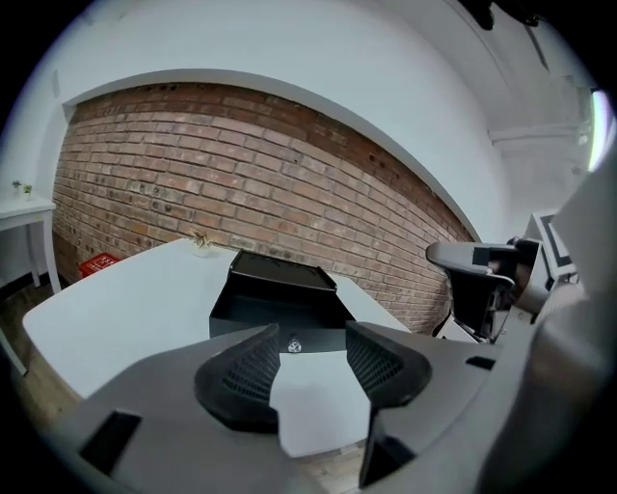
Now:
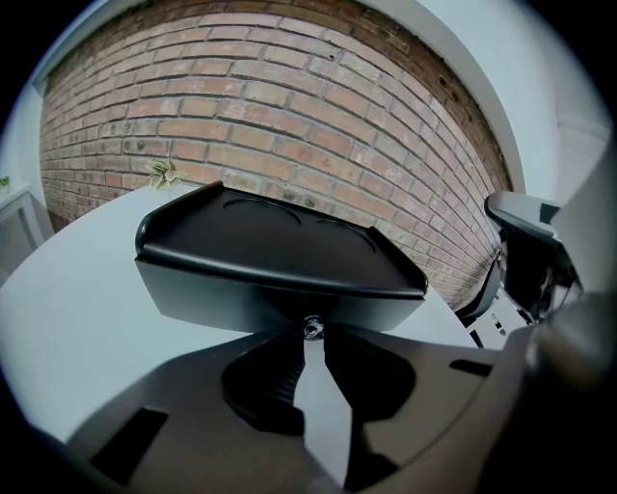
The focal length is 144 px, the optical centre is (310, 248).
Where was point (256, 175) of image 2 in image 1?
[253, 239]
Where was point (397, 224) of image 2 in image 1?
[350, 263]
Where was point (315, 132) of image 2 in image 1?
[288, 212]
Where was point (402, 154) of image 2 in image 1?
[344, 218]
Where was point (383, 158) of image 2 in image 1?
[331, 223]
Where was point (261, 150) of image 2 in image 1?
[256, 224]
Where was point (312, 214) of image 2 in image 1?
[289, 263]
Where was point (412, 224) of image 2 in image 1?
[361, 261]
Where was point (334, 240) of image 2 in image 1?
[293, 273]
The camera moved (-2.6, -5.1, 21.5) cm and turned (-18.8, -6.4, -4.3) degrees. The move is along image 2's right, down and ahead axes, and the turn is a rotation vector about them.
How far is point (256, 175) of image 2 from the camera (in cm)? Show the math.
Match in image 1: (253, 239)
Lens distortion: too large to triangulate
Estimated depth ~ 33.9 cm
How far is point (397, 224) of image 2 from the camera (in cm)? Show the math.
Match in image 1: (350, 263)
Lens distortion: too large to triangulate
Estimated depth ~ 46.7 cm
